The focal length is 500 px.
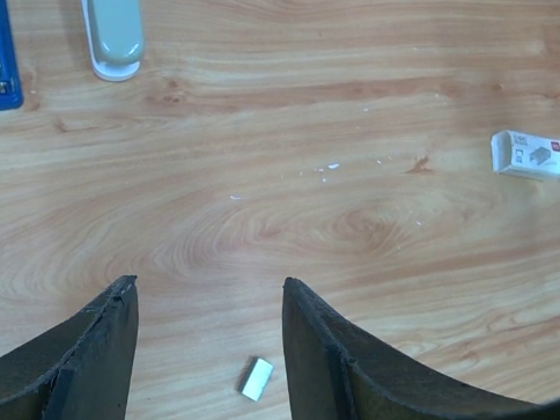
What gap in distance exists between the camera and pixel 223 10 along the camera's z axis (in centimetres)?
35.2

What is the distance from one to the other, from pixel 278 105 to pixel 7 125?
0.583ft

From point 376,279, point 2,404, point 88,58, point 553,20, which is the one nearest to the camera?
point 2,404

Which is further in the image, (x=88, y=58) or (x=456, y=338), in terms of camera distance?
(x=456, y=338)

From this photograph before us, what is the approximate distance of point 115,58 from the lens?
0.913 ft

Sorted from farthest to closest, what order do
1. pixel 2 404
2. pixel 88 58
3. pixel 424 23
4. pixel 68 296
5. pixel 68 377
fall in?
pixel 424 23 → pixel 88 58 → pixel 68 296 → pixel 68 377 → pixel 2 404

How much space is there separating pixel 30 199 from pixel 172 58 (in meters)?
0.13

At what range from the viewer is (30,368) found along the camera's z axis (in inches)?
2.95

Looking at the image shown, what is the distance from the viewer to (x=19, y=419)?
0.05 meters

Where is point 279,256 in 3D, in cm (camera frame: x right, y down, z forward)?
(-0.2, 3.1, 33.5)

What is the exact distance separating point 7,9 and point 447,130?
0.33 metres

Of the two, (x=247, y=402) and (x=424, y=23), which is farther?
(x=424, y=23)

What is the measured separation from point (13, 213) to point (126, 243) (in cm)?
6.7

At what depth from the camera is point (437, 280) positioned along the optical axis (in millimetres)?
383

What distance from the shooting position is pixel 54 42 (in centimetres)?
29.9

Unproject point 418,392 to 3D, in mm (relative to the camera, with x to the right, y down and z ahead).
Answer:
(19, 26, 73)

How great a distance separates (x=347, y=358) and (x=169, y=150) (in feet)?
0.82

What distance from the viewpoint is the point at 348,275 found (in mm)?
353

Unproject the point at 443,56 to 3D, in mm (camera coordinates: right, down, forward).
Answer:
(130, -124, 427)

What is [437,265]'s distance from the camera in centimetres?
38.6

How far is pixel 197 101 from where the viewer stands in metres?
0.33

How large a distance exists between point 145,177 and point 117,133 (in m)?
0.03

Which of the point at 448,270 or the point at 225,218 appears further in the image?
the point at 448,270
